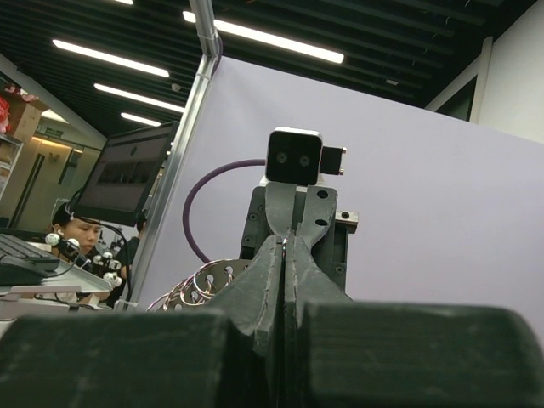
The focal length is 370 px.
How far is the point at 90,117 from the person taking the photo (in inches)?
206.40

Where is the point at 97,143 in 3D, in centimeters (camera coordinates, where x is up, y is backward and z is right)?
(86.3, -524.4, -247.6)

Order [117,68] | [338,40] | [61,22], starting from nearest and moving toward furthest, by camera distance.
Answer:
[338,40] < [61,22] < [117,68]

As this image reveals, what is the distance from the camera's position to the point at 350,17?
2.476m

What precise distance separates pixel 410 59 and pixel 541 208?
85.82 inches

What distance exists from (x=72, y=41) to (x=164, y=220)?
12.940ft

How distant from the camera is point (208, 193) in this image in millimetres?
806

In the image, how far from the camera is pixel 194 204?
802 millimetres

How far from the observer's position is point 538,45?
1.611 meters

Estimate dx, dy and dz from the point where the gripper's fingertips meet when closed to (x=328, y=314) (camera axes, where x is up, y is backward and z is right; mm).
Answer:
(7, 115, 6)

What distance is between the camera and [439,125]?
2.727ft

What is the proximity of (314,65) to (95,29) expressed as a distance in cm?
222.6

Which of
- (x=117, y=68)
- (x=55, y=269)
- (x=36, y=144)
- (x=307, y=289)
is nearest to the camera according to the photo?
(x=307, y=289)

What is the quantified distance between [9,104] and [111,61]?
5.153ft

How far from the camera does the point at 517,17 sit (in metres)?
1.932

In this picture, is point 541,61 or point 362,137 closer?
point 362,137

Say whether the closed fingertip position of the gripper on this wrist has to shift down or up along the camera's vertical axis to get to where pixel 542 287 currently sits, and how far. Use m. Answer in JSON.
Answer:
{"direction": "down", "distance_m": 0.170}

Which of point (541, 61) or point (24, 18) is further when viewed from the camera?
point (24, 18)

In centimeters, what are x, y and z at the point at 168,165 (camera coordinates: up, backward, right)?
(8.4, -80.3, -22.4)

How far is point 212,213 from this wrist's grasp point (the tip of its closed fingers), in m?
0.662

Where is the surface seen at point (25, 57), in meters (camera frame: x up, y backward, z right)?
(1.733, -4.364, -2.914)

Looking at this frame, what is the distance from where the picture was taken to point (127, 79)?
170.94 inches

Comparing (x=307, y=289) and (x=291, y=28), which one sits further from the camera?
(x=291, y=28)

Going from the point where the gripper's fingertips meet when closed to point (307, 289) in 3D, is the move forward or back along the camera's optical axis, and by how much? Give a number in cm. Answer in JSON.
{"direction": "back", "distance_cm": 6.0}

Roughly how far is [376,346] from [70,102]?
5.879 meters

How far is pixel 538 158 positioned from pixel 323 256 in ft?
2.794

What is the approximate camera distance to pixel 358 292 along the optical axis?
78.0 centimetres
